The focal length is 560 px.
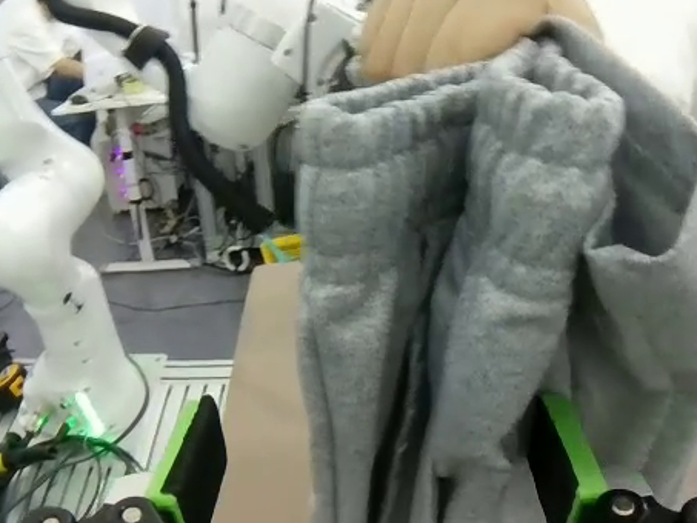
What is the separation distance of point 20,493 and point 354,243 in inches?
30.21

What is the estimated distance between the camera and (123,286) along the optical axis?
2445mm

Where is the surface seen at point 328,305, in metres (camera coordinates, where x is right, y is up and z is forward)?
(-0.004, -0.009, 0.115)

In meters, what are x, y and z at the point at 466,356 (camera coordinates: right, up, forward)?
(0.023, -0.019, 0.108)

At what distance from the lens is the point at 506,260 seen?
10.3 centimetres

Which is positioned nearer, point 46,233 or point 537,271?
point 537,271

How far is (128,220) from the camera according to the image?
3.047m

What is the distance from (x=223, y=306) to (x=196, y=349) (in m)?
0.283

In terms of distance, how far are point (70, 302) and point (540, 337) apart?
65.9cm

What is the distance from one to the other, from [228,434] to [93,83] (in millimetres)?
2157

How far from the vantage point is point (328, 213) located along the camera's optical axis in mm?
108

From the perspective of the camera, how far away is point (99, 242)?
2844mm

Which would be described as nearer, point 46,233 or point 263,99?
point 263,99

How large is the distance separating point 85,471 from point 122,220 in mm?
2602

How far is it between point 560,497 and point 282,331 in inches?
25.58

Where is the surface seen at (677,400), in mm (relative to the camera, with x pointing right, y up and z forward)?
(77, -33, 113)

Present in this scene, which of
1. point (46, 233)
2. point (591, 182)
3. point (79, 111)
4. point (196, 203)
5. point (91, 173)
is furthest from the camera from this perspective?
point (196, 203)

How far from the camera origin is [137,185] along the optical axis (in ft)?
8.088

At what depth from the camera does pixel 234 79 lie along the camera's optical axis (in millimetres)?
424

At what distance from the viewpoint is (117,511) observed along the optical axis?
9.7cm

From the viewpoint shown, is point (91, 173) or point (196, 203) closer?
point (91, 173)

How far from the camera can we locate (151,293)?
7.898 feet

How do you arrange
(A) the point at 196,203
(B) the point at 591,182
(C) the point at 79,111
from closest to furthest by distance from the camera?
1. (B) the point at 591,182
2. (C) the point at 79,111
3. (A) the point at 196,203
